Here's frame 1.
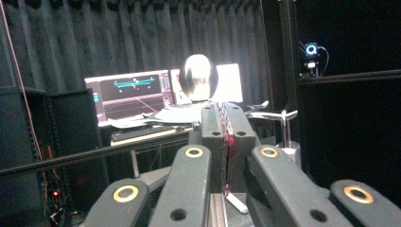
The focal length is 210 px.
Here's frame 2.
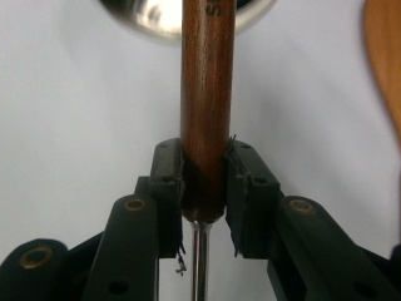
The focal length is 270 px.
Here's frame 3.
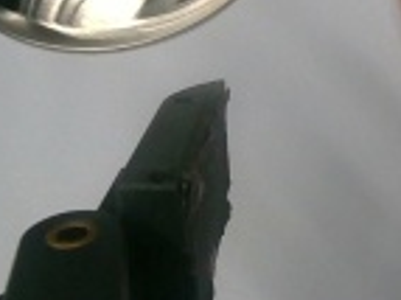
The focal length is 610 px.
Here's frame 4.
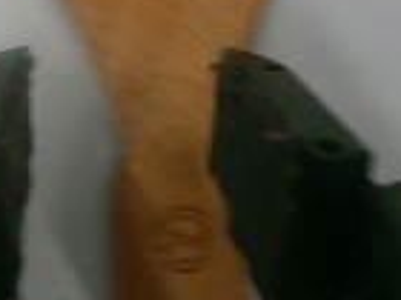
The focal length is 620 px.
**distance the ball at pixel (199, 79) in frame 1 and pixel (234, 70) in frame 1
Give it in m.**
1.79 meters.

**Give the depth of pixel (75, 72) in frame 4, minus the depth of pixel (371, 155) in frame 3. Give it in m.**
-0.09 meters.

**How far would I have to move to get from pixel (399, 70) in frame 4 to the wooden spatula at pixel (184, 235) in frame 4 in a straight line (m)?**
0.07 meters.

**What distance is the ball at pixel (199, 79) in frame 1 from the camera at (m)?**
0.16 meters.

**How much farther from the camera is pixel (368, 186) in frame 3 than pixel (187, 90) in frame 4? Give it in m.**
0.10 meters.

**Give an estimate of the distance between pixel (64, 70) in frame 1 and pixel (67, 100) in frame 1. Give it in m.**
0.41 meters.

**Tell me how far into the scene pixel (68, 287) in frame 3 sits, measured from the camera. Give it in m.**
0.07 meters.

